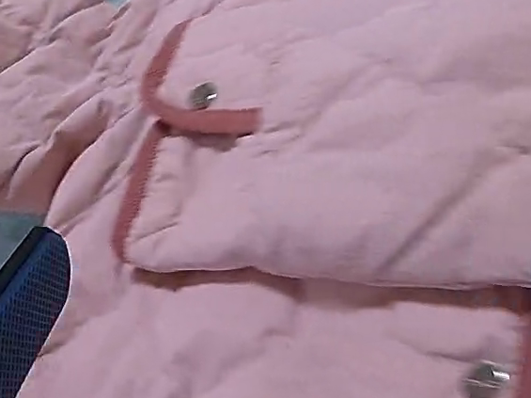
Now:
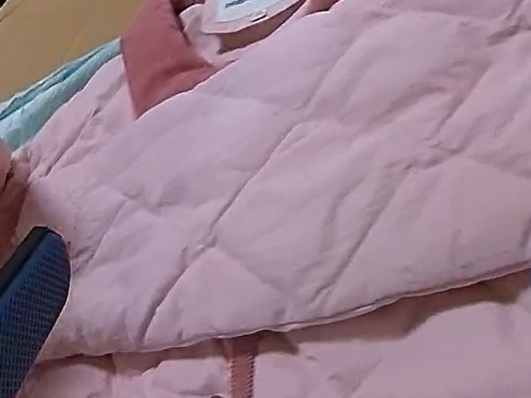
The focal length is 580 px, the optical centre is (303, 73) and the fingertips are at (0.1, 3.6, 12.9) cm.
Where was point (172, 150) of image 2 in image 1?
[452, 7]
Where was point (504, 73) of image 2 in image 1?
out of view
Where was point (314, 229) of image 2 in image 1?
out of view
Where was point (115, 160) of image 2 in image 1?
[337, 9]
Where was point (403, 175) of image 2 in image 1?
out of view
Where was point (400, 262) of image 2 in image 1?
out of view
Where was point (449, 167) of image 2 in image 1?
out of view
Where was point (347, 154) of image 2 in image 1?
out of view
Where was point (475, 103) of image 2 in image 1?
out of view
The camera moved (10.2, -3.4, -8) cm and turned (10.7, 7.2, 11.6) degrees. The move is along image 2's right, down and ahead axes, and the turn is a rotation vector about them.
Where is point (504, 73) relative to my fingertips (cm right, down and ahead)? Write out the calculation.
Same point in image 1: out of view, so can't triangulate
Estimated depth ~ 23.5 cm
Right of the camera ~ 8.5 cm
Down from the camera ~ 0.0 cm
Offset = (right, down, depth) - fingertips = (8.5, 0.0, 23.5) - (0.1, 3.6, 12.9) = (8.4, -3.6, 10.6) cm
Between the fingers? no
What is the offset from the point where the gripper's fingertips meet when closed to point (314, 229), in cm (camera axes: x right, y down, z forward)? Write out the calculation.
Same point in image 1: out of view, so can't triangulate
Estimated depth ~ 22.8 cm
Right of the camera ~ 0.4 cm
Down from the camera ~ 6.3 cm
Offset = (right, down, depth) - fingertips = (0.4, 6.3, 22.8) - (0.1, 3.6, 12.9) = (0.3, 2.7, 9.9) cm
Between the fingers? no
